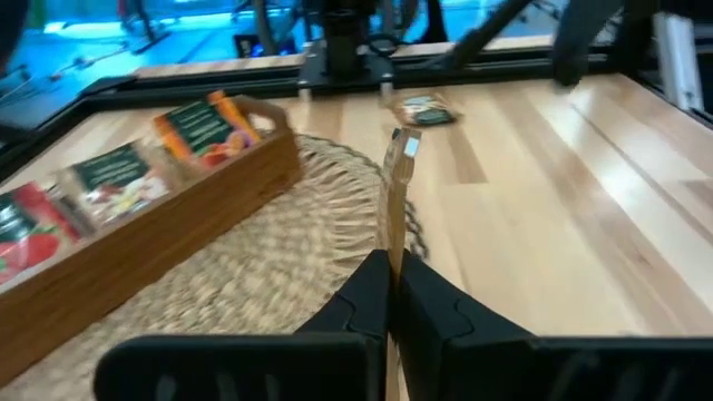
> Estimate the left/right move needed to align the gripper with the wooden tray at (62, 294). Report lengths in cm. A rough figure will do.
About 18 centimetres left, I think.
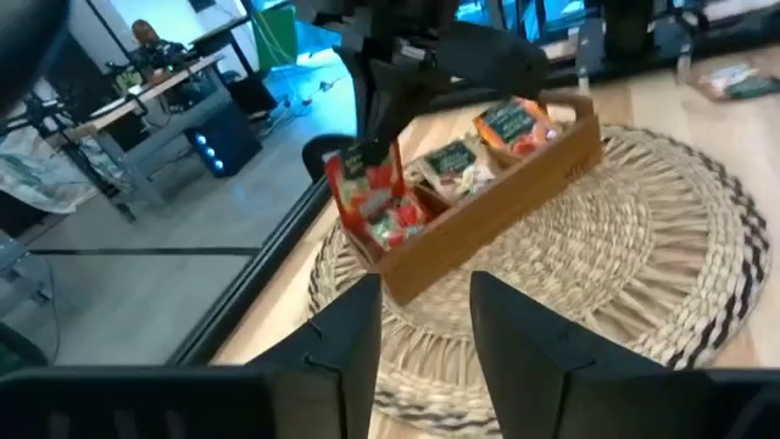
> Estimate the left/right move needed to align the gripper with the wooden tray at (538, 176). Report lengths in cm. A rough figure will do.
About 12 centimetres right, I think.
